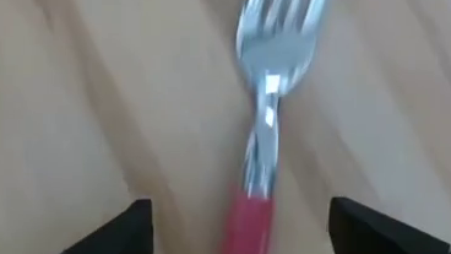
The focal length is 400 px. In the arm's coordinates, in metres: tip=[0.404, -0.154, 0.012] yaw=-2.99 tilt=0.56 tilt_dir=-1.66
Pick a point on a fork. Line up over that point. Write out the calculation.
Fork: at (260, 151)
Where the gripper would land: (232, 212)
Offset right in the image ~ 0.009 m
Offset up in the image ~ 0.019 m
Image right, in the arm's axes = (cos(yaw), sin(yaw)) = (cos(-2.99), sin(-2.99)) = (-0.989, -0.151)
Image up, in the arm's axes = (-sin(yaw), cos(yaw)) = (0.151, -0.989)
Move = offset right * image right + offset up * image up = 0.009 * (-0.989, -0.151) + 0.019 * (0.151, -0.989) = (-0.006, -0.020) m
New position = tip + move = (0.404, -0.154) + (-0.006, -0.020) = (0.398, -0.174) m
Distance to move = sqrt((-0.006)**2 + (-0.020)**2) = 0.021 m
Already lined up (within 0.02 m)? 0.021 >= 0.02, so no
